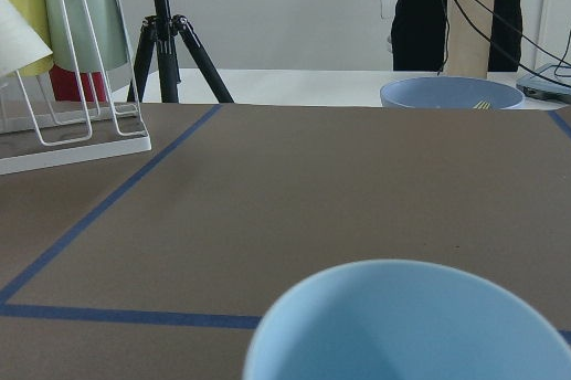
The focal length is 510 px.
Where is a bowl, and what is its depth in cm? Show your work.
Location: (421, 92)
Endpoints: (380, 91), (521, 93)
Apparent span = sqrt((521 - 380)^2 + (93 - 91)^2) = 141 px
Real span: about 19.6 cm
Depth = focal length * real span / apparent span = 510 * 19.6 / 141 = 70.9 cm
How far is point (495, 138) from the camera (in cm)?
52.2
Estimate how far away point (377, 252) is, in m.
0.33
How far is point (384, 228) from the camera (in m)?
0.36
